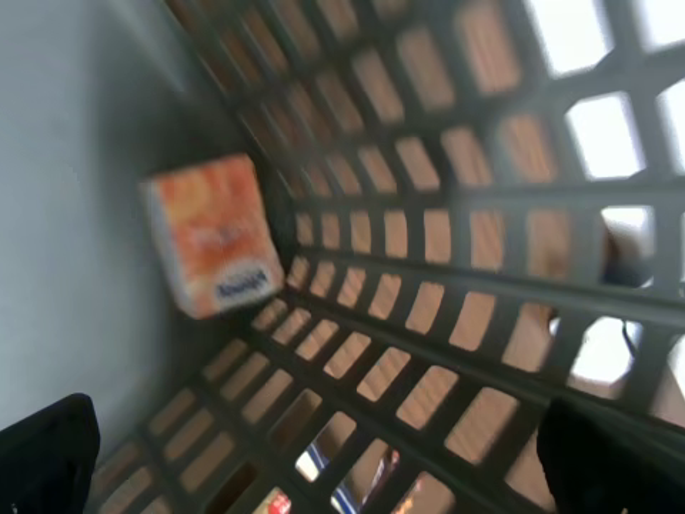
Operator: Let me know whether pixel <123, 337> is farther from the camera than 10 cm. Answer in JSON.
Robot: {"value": true}
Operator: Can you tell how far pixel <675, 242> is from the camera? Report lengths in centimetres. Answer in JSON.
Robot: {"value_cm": 13.5}
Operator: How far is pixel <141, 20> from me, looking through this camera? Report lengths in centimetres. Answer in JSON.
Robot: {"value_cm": 22.8}
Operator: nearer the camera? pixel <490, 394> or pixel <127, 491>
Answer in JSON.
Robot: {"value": "pixel <490, 394>"}
